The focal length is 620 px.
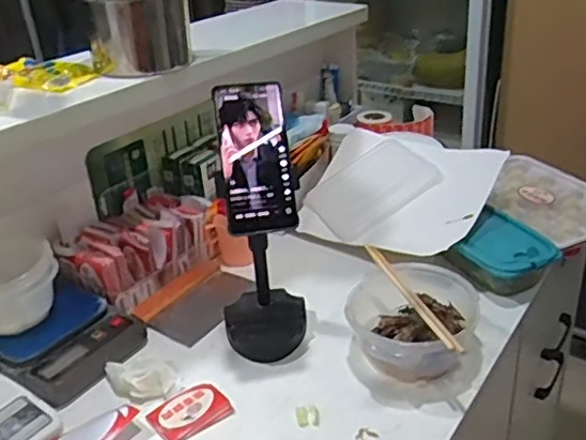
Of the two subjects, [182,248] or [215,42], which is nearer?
[182,248]

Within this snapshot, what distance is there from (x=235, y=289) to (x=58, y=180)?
291 millimetres

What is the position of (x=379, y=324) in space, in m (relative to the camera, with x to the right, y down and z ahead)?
(0.108, 0.131, 0.771)

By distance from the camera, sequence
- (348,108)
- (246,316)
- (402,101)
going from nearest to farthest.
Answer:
(246,316)
(348,108)
(402,101)

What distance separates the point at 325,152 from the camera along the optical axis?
3.750 ft

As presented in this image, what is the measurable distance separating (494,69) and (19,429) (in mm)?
1687

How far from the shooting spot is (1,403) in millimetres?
690

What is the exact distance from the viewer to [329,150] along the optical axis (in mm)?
1142

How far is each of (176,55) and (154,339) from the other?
0.387m

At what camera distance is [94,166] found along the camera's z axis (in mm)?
896

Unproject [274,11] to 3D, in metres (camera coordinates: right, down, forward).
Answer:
(-0.041, -0.457, 1.343)

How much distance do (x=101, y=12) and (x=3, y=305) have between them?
38.6 centimetres

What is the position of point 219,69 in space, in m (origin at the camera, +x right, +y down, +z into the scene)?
(-0.110, -0.228, 0.936)

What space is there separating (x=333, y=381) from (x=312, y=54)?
2.564 feet

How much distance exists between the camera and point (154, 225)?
90.6 cm

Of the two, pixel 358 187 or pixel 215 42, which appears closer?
pixel 358 187

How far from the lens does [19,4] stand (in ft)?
7.451

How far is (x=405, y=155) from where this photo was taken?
101.2 cm

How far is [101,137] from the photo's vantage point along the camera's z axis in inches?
34.38

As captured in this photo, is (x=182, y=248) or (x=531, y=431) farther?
(x=531, y=431)

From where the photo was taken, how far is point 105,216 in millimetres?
939

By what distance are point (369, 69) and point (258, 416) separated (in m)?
1.692

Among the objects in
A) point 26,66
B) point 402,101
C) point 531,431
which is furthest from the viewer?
point 402,101
